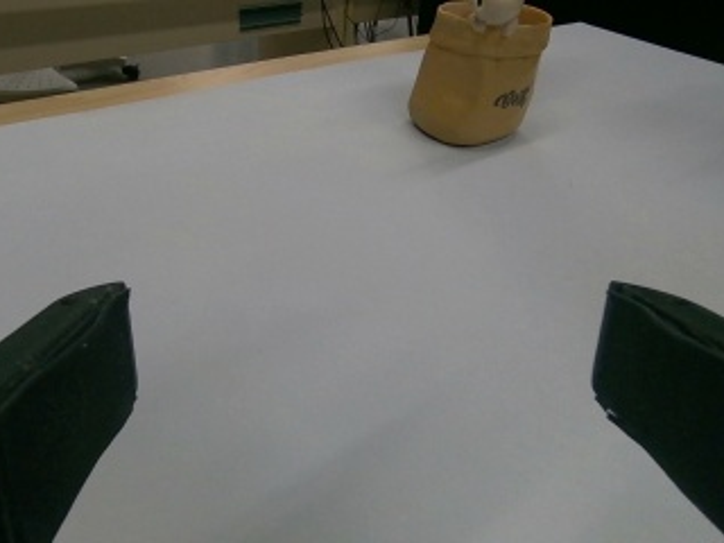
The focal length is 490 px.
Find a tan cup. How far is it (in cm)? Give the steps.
Pixel: (471, 96)
Opposite edges: (423, 55), (532, 88)
Span in pixels = √((532 - 423)² + (88 - 55)²) = 114 px
Real span ≈ 7.5 cm
Distance from the camera = focal length · real span / span in pixels = 490 · 7.5 / 114 = 32.2 cm
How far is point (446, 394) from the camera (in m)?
0.185
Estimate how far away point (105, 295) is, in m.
0.080
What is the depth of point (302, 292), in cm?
22.3
